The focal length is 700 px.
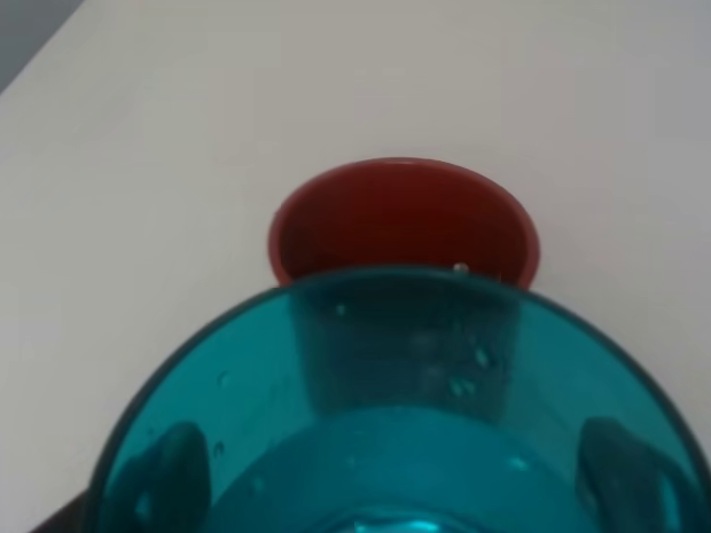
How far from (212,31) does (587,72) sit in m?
0.272

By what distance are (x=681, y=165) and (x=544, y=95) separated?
0.325 feet

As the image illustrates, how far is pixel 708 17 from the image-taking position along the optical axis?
523 millimetres

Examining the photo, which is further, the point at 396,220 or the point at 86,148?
the point at 86,148

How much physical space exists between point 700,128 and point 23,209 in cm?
38.0

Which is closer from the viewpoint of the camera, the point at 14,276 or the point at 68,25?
the point at 14,276

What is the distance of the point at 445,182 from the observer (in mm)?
243

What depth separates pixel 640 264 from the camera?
0.326 meters

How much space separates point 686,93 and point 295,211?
0.319 meters

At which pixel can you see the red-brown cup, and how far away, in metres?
(403, 229), 0.260 metres

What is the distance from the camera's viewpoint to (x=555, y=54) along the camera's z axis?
1.590 feet

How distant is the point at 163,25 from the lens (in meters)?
0.537

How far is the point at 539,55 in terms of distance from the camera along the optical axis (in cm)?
48.5

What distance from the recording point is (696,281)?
12.47 inches

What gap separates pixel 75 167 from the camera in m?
0.396

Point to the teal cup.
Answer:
[400,443]

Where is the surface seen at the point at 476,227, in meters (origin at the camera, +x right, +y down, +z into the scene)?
(0.042, -0.013, 0.241)

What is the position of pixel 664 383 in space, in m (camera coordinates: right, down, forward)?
(0.121, 0.046, 0.275)
